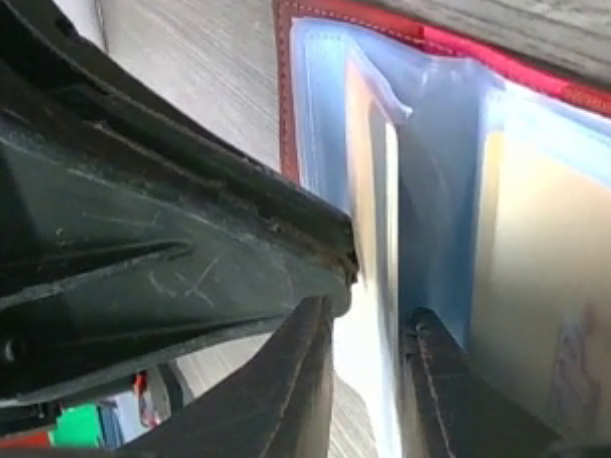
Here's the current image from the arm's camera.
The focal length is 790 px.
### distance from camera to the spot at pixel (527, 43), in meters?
0.122

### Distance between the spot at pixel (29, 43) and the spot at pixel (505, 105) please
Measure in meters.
0.099

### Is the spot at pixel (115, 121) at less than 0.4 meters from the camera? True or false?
true

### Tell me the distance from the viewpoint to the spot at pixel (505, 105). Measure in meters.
0.126

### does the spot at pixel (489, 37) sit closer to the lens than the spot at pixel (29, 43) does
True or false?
true

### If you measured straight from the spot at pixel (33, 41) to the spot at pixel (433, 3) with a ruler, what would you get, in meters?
0.082

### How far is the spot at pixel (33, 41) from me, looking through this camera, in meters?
0.166

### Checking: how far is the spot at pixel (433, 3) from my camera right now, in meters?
0.145

